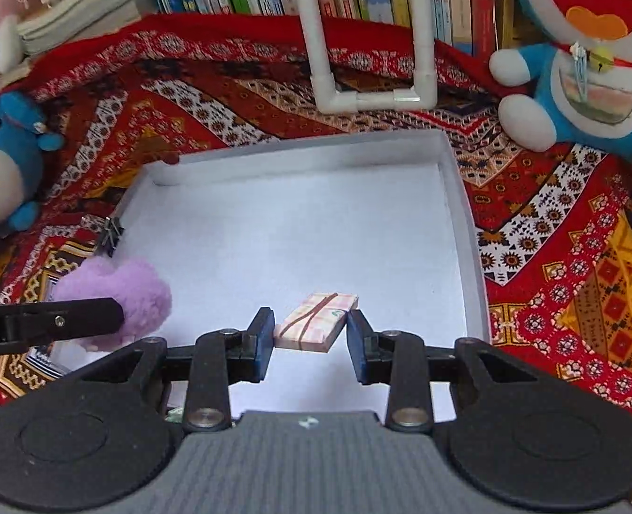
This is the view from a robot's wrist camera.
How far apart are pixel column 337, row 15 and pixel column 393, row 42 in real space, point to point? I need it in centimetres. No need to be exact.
About 7 centimetres apart.
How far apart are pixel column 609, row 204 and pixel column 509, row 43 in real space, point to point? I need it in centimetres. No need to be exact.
About 19 centimetres apart.
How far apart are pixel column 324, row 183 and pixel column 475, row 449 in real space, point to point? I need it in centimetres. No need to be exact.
About 26 centimetres apart.
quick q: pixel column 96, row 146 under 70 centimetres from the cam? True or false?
True.
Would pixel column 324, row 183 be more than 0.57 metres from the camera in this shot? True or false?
False.
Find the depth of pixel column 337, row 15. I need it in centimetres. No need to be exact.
30 centimetres.
